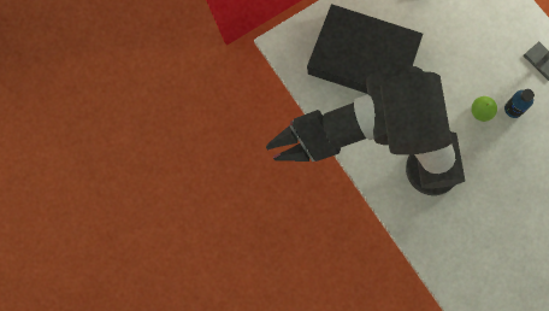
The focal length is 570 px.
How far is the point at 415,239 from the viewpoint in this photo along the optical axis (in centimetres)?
138.4

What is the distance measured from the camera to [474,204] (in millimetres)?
1387

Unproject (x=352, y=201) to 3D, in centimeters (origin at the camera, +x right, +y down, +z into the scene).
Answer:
(28.5, 17.0, 208.8)

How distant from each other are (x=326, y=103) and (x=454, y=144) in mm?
360

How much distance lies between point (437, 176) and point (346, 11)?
50.9cm

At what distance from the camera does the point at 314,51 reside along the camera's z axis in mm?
1460

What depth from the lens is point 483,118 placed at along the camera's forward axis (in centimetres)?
139.3

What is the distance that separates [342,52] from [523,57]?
19.41 inches

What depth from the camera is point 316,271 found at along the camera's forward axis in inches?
80.51

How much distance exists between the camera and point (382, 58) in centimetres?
143.8

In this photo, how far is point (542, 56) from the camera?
144.1 cm

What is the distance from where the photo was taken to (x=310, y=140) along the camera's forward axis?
105.1 centimetres

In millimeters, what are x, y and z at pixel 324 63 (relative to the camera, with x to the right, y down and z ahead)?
(127, -235, 1450)

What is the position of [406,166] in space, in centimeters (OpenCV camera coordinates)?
(33.0, 2.9, 141.0)

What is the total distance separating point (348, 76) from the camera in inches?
56.53
